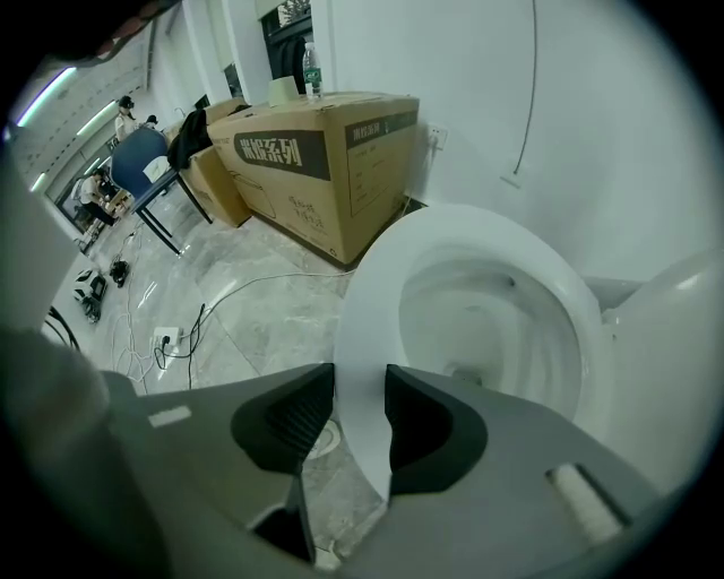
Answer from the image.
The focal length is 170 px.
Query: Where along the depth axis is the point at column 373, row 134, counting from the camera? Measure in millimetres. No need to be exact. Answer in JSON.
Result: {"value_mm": 336}
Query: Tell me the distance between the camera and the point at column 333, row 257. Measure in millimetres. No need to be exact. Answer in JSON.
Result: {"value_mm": 663}
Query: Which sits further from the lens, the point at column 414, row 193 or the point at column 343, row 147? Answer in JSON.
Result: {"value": "point at column 414, row 193"}
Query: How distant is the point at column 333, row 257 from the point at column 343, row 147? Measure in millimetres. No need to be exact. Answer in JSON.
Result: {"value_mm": 410}
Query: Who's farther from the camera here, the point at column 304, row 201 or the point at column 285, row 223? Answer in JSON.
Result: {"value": "point at column 285, row 223"}
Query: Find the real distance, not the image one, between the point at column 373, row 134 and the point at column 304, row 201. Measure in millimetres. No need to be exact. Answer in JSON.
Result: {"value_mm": 269}
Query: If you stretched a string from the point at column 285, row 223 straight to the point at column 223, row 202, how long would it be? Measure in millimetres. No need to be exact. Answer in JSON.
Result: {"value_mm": 424}
